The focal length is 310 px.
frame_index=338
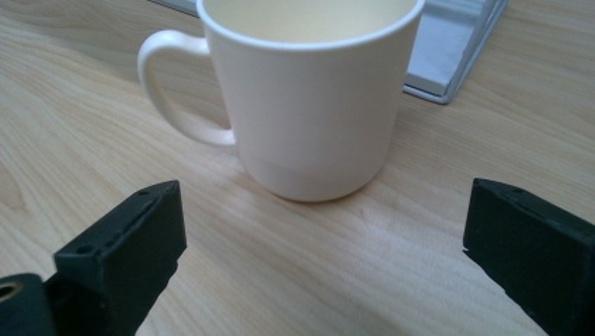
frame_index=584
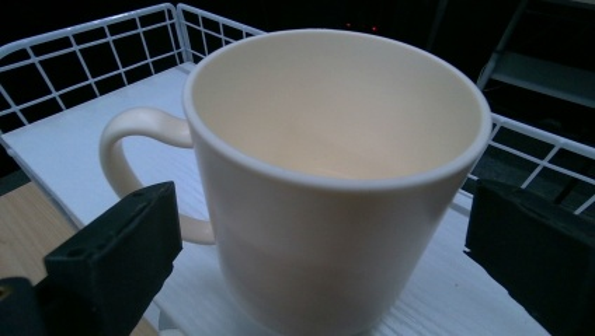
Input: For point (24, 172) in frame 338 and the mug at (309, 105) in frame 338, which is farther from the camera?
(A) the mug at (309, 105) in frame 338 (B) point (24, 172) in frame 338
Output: (B)
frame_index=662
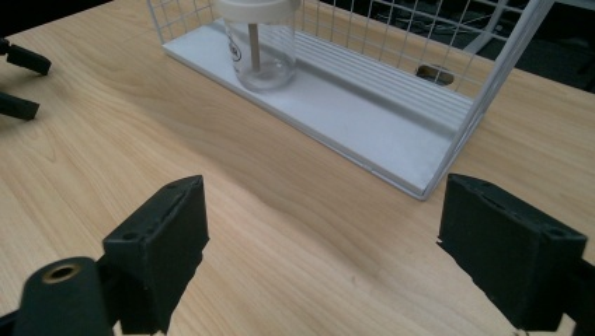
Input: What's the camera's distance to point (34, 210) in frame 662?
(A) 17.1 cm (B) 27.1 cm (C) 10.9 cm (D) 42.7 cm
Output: (B)
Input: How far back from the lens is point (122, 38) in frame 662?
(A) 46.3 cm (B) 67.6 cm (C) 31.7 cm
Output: (A)
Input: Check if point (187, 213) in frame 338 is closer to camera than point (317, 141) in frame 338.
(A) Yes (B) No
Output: (B)
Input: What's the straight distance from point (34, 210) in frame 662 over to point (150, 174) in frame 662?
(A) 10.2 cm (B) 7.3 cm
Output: (A)
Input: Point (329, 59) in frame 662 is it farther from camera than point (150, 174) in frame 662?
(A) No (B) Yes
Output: (B)
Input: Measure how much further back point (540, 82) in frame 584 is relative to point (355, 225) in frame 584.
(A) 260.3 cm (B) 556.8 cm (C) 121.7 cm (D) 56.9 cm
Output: (C)
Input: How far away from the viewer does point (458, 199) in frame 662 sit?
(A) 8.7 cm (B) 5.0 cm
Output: (A)
